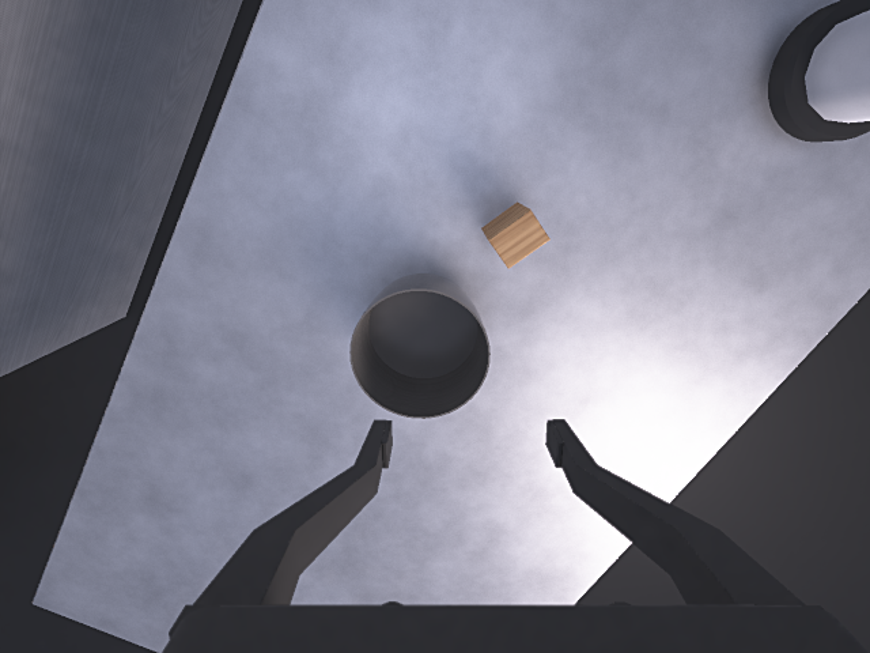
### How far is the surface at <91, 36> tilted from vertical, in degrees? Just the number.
0

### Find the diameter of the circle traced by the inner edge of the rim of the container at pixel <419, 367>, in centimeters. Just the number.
10.0

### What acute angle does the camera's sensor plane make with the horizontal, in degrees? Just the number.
20

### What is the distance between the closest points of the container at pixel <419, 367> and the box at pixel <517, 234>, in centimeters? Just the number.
3.8

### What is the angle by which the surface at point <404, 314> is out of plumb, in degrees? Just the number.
90

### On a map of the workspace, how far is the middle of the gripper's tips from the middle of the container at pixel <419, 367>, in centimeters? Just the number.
5.7

